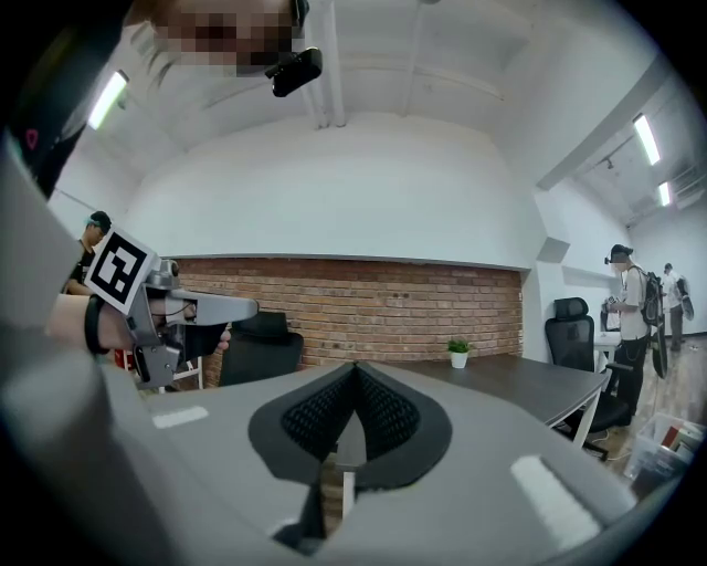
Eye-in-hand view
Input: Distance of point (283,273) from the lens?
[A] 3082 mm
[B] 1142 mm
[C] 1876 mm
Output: B
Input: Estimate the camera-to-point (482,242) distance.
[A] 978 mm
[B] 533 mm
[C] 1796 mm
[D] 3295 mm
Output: A
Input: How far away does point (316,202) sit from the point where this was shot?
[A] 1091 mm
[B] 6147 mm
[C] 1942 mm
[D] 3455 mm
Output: A
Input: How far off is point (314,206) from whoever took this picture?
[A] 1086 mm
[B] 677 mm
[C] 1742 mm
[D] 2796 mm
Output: A
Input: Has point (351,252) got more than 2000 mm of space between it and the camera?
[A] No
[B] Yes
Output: A
